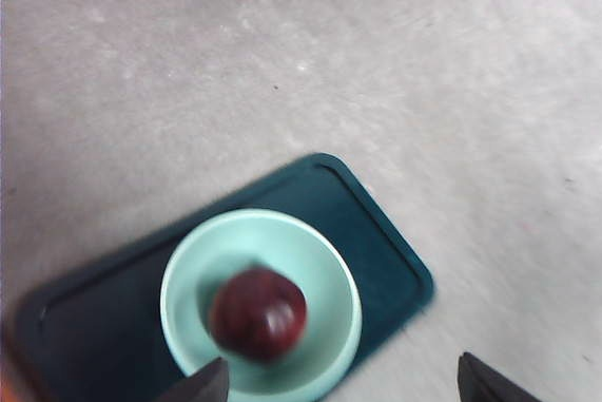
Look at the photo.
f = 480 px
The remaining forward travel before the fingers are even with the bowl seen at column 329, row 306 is 18.9 centimetres.
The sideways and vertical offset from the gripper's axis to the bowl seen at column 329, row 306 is 1.2 centimetres left and 7.7 centimetres down.
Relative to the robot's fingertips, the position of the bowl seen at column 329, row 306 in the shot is higher.
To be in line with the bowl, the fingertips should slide 1.2 centimetres left.
